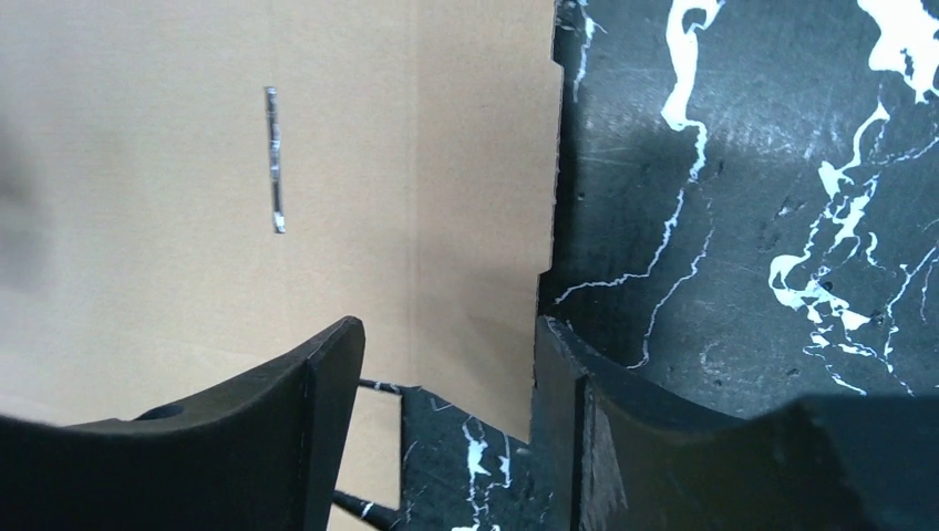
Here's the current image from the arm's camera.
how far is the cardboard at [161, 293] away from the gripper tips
0.171 m.

